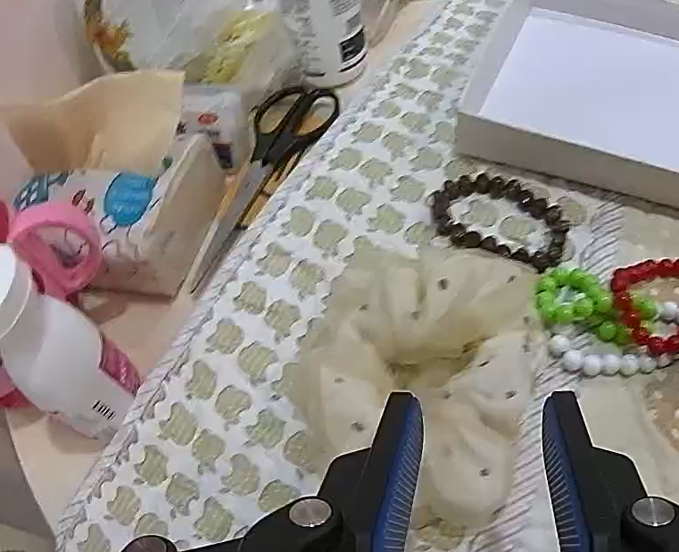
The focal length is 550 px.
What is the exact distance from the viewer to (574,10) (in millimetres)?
390

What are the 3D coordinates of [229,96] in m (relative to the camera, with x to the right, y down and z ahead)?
(-0.072, -0.108, 0.323)

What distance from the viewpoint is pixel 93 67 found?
0.354m

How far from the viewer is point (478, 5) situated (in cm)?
42.1

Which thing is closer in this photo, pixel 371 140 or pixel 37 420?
pixel 37 420

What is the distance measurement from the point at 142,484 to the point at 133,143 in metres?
0.176

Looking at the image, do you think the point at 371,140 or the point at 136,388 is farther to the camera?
the point at 371,140

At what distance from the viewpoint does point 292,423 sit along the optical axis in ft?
0.802

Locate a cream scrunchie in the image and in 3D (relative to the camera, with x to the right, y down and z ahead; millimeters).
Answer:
(431, 347), at (38, 30, 227)

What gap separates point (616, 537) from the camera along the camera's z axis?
0.068 m

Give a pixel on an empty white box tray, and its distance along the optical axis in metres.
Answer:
(663,196), 0.264 metres

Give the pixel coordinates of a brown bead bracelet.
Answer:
(484, 184)

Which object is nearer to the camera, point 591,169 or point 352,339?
point 352,339

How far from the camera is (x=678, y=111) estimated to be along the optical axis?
0.313 meters

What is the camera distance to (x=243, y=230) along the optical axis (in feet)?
1.038

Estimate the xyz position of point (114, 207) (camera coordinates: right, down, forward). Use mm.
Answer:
(-126, -36, 285)

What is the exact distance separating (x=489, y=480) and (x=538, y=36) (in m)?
0.340

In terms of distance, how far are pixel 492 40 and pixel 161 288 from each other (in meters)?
0.258

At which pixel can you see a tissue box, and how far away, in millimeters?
[128,213], 282 millimeters

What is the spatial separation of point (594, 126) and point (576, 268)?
0.392 feet

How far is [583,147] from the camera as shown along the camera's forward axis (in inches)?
10.39
